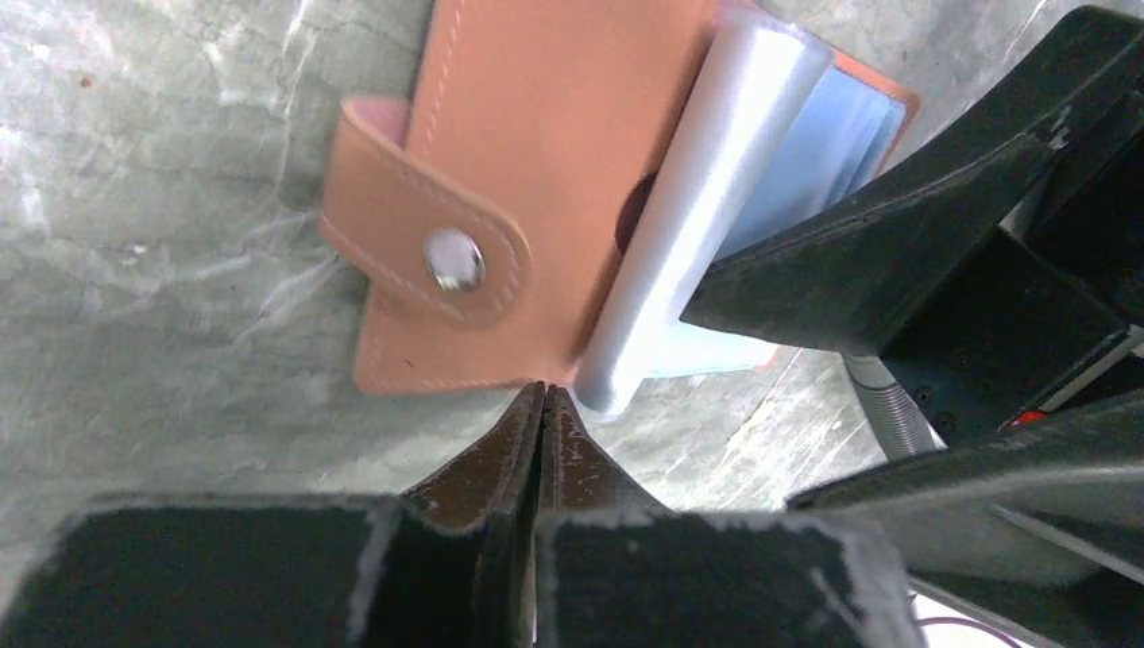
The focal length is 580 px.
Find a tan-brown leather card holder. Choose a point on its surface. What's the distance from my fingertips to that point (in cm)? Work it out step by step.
Where the fingertips would meet: at (546, 396), depth ≈ 14.9 cm
Tan-brown leather card holder: at (553, 84), depth ≈ 11.2 cm
Forward = object depth − fingertip depth = 11.2 − 14.9 = -3.7 cm
Right of the fingertips ≈ 0.3 cm
Down from the fingertips ≈ -6.4 cm
Straight-line distance = √(forward² + right² + down²) = √((-3.7)² + 0.3² + (-6.4)²) = 7.4 cm
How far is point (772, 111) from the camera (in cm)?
11.7
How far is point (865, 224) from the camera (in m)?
0.143
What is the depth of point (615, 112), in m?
0.121
